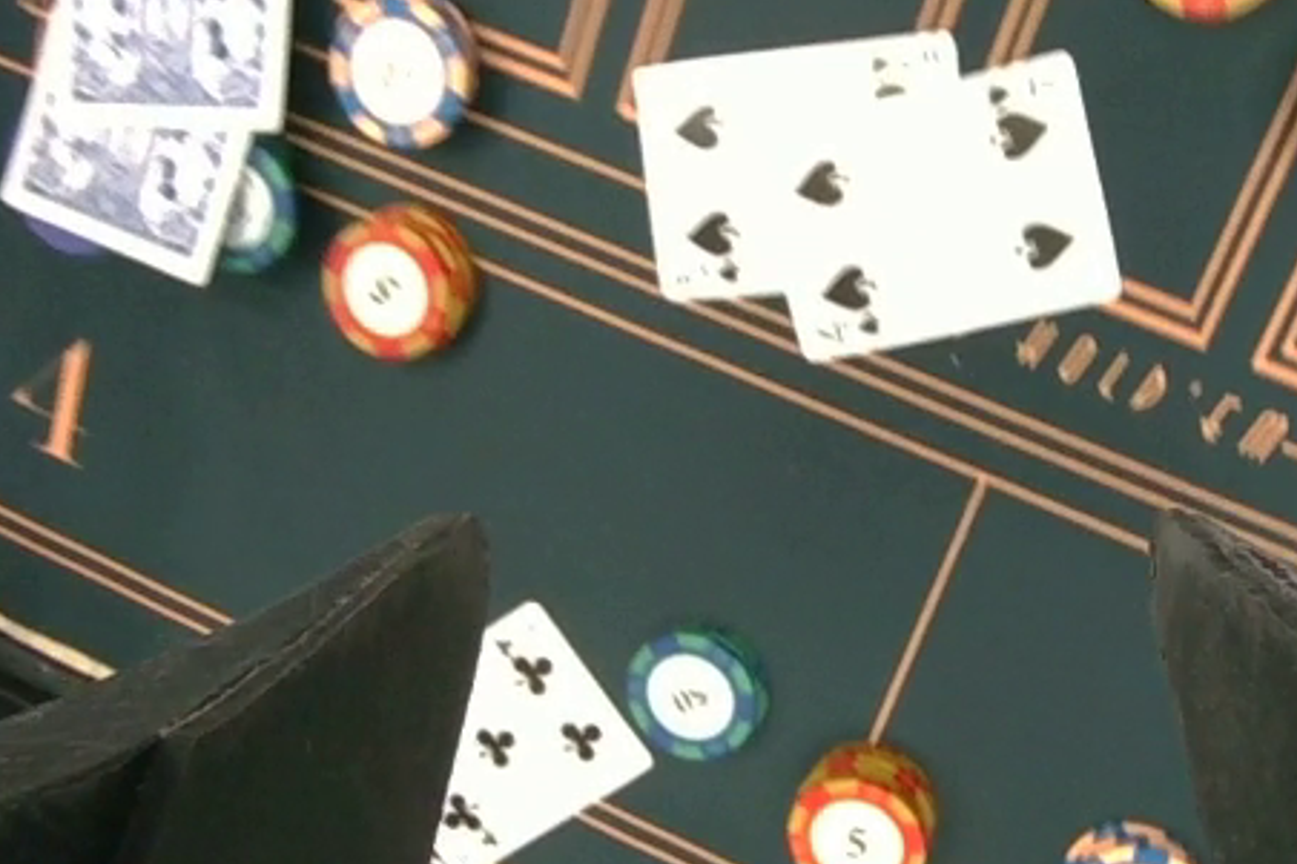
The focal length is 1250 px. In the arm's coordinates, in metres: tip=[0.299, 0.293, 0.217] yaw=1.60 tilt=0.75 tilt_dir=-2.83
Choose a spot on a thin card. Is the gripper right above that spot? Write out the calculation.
Thin card: at (974, 251)
Where the gripper would land: (997, 419)
Offset right in the picture ≈ -0.007 m
Offset up in the picture ≈ 0.045 m
Picture right, in the arm's axes = (cos(yaw), sin(yaw)) = (cos(1.60), sin(1.60)) = (-0.029, 1.000)
Picture up, in the arm's axes = (-sin(yaw), cos(yaw)) = (-1.000, -0.029)
Move = offset right · picture right + offset up · picture up = -0.007 · (-0.029, 1.000) + 0.045 · (-1.000, -0.029) = (-0.045, -0.008) m
Goal = tip + move = (0.299, 0.293) + (-0.045, -0.008) = (0.254, 0.285) m
Distance to move = √((-0.045)² + (-0.008)²) = 0.046 m
Lined up (within 0.02 m)? 0.046 ≥ 0.02, so no
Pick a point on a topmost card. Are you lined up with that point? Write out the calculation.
Topmost card: at (170, 27)
Where the gripper would land: (997, 419)
Offset right in the picture ≈ -0.238 m
Offset up in the picture ≈ 0.111 m
Picture right, in the arm's axes = (cos(yaw), sin(yaw)) = (cos(1.60), sin(1.60)) = (-0.029, 1.000)
Picture up, in the arm's axes = (-sin(yaw), cos(yaw)) = (-1.000, -0.029)
Move = offset right · picture right + offset up · picture up = -0.238 · (-0.029, 1.000) + 0.111 · (-1.000, -0.029) = (-0.104, -0.241) m
Goal = tip + move = (0.299, 0.293) + (-0.104, -0.241) = (0.195, 0.052) m
Distance to move = √((-0.104)² + (-0.241)²) = 0.262 m
Lined up (within 0.02 m)? 0.262 ≥ 0.02, so no
